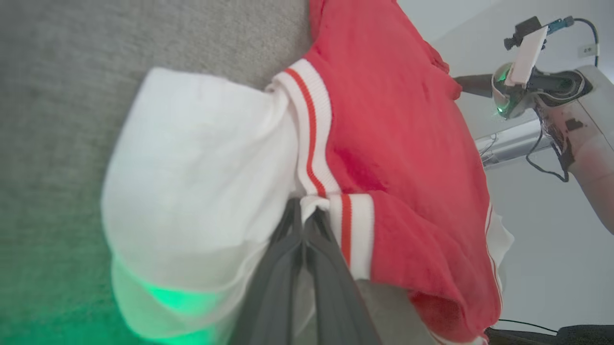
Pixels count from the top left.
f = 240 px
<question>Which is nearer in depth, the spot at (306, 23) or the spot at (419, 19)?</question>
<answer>the spot at (306, 23)</answer>
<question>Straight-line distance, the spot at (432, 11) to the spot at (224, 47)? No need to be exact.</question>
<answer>around 64 centimeters</answer>
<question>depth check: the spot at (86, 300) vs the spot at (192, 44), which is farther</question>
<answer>the spot at (192, 44)</answer>
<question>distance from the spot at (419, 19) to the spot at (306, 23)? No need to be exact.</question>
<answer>around 58 centimeters</answer>
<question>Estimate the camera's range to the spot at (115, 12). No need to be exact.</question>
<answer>around 7 centimeters</answer>
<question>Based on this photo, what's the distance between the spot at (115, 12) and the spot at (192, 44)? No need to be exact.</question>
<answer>around 2 centimeters</answer>
